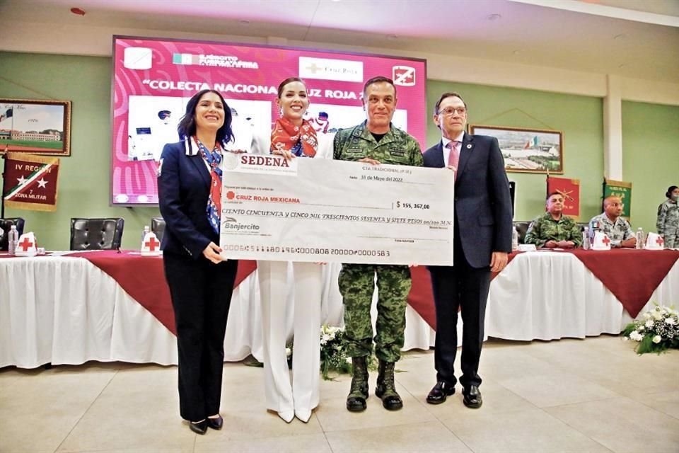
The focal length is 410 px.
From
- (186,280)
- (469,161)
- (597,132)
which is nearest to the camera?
(186,280)

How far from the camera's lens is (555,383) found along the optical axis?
221 cm

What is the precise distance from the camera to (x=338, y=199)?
170 cm

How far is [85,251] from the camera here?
115 inches

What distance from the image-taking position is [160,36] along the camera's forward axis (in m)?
4.86

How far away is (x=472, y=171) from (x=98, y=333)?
231 cm

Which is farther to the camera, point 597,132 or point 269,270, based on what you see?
point 597,132

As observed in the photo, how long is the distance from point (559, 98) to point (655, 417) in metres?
5.58

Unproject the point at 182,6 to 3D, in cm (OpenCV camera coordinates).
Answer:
(-166, -231, 433)

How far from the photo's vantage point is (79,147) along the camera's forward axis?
4.79 meters

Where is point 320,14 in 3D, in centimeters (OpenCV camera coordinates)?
(-21, -235, 456)

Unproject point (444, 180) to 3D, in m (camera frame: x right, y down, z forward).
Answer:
(0.47, -0.20, 1.83)

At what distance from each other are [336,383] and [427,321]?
34.7 inches

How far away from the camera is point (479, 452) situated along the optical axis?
4.82 feet

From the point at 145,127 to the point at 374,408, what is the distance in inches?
156

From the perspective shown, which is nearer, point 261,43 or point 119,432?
point 119,432

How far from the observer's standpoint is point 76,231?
11.6ft

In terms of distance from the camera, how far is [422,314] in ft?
9.23

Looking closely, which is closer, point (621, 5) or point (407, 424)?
point (407, 424)

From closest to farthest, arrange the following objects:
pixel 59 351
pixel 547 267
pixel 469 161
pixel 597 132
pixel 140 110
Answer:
1. pixel 469 161
2. pixel 59 351
3. pixel 547 267
4. pixel 140 110
5. pixel 597 132

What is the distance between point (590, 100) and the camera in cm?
636

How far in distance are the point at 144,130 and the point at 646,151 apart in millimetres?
7368

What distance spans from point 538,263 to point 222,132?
2.46 meters
